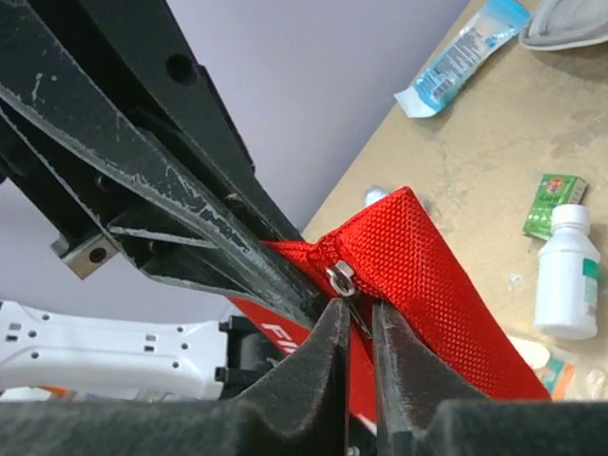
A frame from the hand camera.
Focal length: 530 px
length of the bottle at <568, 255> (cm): 10.4
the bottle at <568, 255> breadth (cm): 4.1
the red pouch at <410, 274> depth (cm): 13.8
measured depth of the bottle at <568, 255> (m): 0.393
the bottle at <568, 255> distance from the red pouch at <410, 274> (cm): 29.0
